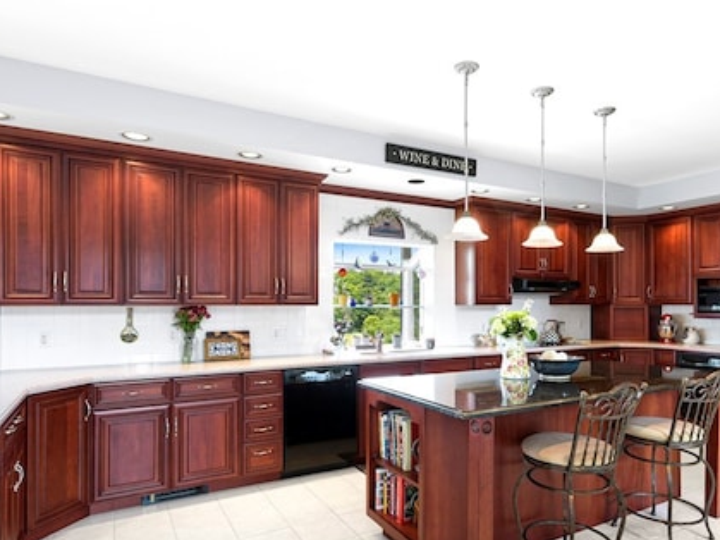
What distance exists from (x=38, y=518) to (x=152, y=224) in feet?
6.41

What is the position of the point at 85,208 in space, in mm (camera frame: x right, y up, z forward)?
(-1848, 405, 3626)

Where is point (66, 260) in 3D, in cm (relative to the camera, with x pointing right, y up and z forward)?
(-195, 5, 357)

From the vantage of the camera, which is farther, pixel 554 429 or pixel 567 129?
pixel 567 129

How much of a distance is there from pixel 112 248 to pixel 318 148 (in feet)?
5.30

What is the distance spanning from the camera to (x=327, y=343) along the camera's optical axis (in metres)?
4.76

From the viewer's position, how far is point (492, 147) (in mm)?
4358

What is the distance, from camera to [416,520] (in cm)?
274

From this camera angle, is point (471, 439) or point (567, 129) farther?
point (567, 129)

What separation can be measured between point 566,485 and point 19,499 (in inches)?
113

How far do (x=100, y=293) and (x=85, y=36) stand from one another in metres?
1.66

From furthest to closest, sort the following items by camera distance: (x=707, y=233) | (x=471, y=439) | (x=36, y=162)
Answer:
(x=707, y=233)
(x=36, y=162)
(x=471, y=439)

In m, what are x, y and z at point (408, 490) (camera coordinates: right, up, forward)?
(0.28, -1.25, 2.81)

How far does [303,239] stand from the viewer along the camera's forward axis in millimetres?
4342

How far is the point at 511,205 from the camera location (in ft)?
17.7

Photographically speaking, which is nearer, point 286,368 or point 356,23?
point 356,23

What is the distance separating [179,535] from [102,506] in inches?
27.1

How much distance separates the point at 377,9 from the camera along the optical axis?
2392 millimetres

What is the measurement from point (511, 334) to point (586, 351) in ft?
11.1

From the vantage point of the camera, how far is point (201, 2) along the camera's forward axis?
94.4 inches

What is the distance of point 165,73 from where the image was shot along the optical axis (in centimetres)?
315

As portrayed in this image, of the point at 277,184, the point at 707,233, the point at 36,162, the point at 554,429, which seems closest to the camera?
the point at 554,429

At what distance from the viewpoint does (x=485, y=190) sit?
4824 mm
